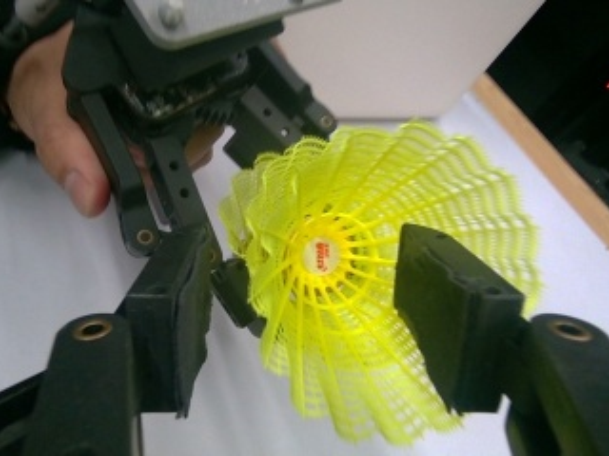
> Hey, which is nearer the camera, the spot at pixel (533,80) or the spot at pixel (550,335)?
spot at pixel (550,335)
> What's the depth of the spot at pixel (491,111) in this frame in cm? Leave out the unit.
50.6
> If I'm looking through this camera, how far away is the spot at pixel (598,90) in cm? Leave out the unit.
130.8
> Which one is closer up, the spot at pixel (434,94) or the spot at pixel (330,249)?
spot at pixel (330,249)
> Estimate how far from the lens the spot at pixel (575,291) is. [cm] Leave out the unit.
35.4
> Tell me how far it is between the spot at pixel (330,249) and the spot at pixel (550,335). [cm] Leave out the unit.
10.2
